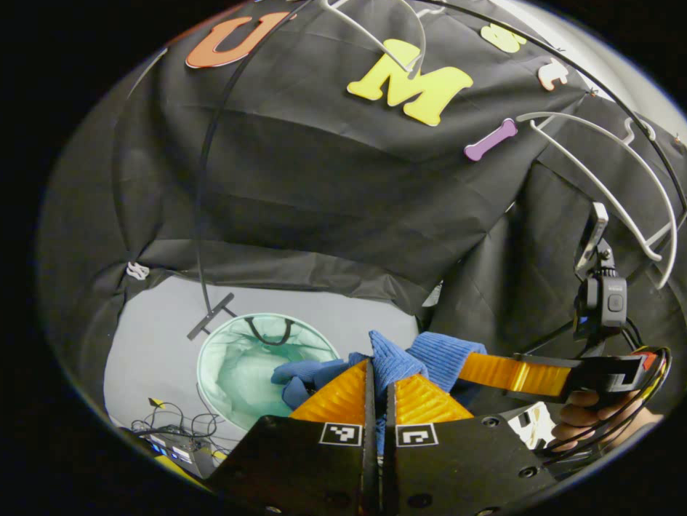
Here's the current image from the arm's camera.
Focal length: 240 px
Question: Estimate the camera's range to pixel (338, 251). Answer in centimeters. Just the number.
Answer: 107.0

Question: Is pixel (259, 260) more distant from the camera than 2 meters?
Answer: No.

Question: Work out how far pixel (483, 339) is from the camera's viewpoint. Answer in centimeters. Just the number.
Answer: 93.0

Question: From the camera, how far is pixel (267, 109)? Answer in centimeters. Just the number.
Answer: 49.2

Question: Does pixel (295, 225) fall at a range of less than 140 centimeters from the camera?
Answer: Yes.

